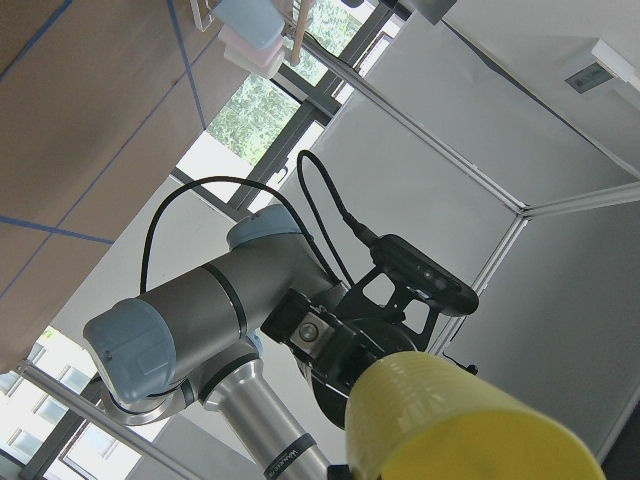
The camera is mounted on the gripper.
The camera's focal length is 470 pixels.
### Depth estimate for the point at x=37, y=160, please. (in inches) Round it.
about 26 in

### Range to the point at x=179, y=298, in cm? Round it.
about 42 cm

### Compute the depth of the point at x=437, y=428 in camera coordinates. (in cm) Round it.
about 17 cm

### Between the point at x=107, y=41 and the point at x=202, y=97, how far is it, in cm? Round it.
about 50 cm

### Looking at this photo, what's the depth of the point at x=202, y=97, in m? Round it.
about 1.10 m

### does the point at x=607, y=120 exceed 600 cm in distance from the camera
no

